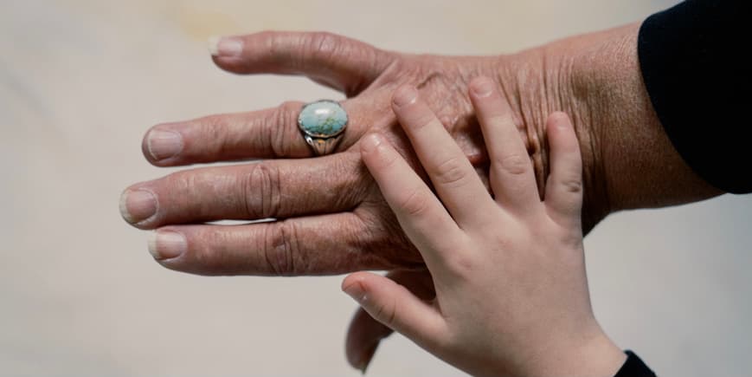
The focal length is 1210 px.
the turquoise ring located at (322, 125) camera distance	47.8 centimeters
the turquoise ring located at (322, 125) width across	1.9 centimeters
